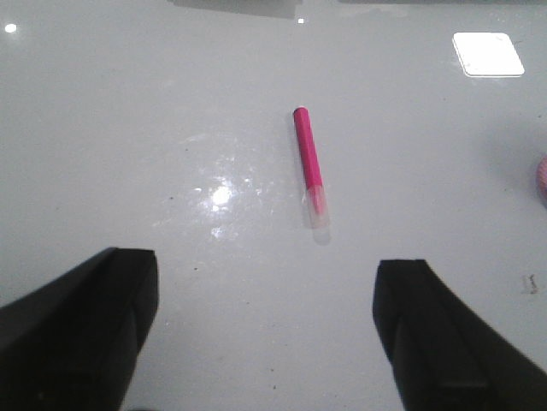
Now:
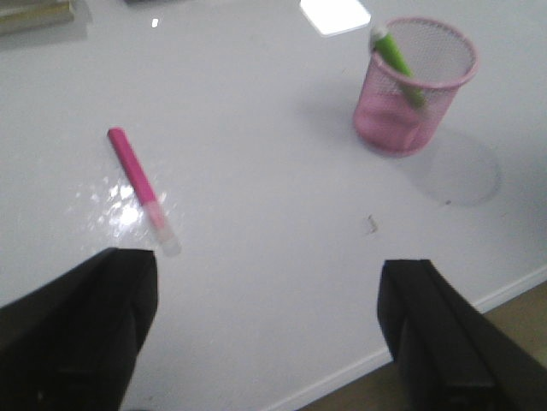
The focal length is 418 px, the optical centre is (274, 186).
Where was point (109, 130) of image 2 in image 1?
[297, 109]
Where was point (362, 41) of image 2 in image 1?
out of view
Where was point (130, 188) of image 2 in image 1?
[300, 169]
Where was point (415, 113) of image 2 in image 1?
out of view
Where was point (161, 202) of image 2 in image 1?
[326, 190]
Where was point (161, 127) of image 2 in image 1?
[341, 120]
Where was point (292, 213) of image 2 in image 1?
[450, 244]
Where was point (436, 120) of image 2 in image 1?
out of view
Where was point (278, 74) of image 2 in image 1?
[466, 103]
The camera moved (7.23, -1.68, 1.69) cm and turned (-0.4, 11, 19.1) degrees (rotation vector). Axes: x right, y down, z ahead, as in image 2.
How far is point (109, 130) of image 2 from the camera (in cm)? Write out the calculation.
In image 1: (297, 109)
Lens distortion: small
Without the rotation = (297, 109) rotated by (0.4, -11, -19.1) degrees = (190, 115)
Shift in x = 190 − 109 = 81 px
Pixels from centre = 190 − 274 = -84 px
Depth = (focal length × move right − pixels from centre × move ahead) / shift = (418 × 7.23 − (-84) × 1.69) / 81 = (3022.14 − (-141.96)) / 81 = 3164.1 / 81 = 39.1 cm
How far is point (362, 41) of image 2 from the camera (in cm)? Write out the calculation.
In image 1: out of view, so can't triangulate
Depth by eye ≈ 49.3 cm
